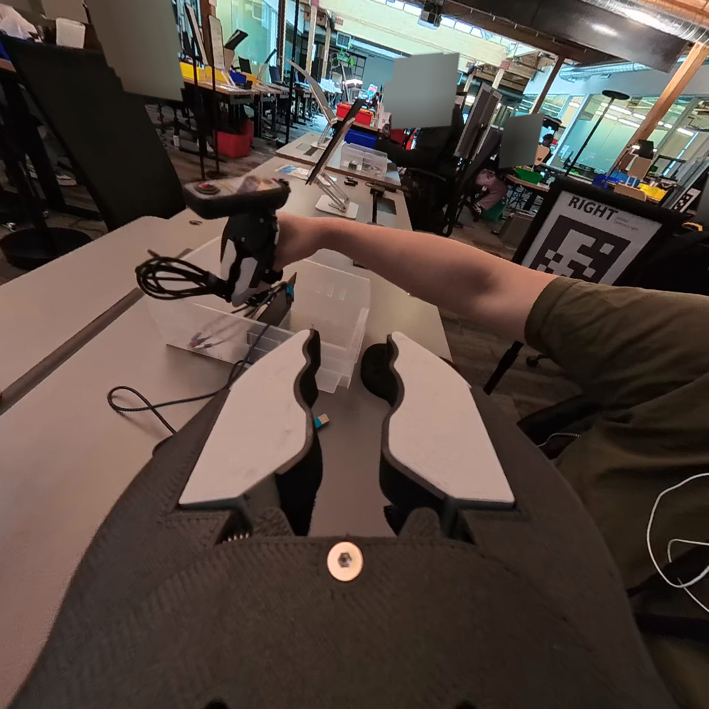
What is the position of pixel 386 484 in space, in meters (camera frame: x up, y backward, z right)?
(-0.033, -0.075, 0.008)

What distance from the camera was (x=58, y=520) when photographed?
26.7 centimetres

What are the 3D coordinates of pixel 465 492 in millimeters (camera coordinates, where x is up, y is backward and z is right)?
(-30, -64, 24)

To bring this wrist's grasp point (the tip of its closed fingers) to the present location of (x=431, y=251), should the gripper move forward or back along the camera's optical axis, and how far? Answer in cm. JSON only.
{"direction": "forward", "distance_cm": 26.4}

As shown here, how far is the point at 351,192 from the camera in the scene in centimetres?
148.7

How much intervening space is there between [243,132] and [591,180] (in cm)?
546.6

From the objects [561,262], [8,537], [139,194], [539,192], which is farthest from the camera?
[539,192]

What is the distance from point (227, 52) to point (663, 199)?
14.618 ft

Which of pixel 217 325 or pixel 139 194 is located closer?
pixel 217 325

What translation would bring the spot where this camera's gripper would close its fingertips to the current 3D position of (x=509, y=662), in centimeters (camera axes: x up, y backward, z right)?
(-5.0, 10.4, 2.1)

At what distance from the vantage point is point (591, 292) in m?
0.374

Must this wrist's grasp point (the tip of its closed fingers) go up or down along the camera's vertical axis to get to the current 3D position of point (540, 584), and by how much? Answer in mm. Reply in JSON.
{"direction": "down", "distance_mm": 48}

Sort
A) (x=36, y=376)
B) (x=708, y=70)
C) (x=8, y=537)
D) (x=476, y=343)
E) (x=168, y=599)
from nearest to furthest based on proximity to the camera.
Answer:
(x=168, y=599) < (x=8, y=537) < (x=36, y=376) < (x=476, y=343) < (x=708, y=70)

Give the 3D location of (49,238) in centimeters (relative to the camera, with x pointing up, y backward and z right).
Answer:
(60.8, -155.8, -159.6)

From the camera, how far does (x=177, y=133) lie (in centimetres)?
374.6

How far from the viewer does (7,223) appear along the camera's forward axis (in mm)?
1735

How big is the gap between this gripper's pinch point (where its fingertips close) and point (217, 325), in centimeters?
30.0

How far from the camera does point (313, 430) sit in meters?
0.080

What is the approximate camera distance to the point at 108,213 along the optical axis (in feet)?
2.526

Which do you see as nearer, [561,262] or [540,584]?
[540,584]

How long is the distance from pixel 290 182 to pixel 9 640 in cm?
151.8

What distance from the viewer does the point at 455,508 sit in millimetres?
62

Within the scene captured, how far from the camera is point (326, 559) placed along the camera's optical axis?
50 mm

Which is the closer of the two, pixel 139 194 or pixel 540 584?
pixel 540 584

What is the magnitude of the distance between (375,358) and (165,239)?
563 millimetres

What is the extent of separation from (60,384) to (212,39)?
142.02 inches

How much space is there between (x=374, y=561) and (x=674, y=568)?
388mm
